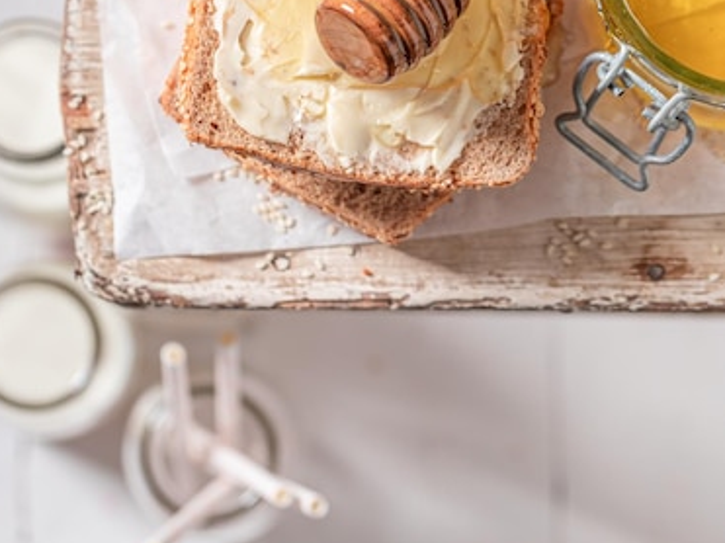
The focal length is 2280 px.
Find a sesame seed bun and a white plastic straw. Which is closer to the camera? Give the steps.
Sesame seed bun: pixel (301, 163), depth: about 65.2 cm
White plastic straw: pixel (176, 418), depth: about 81.3 cm
Depths: 65.2 < 81.3
Answer: sesame seed bun
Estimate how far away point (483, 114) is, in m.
0.654
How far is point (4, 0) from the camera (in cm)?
86.8
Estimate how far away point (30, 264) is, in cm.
85.8
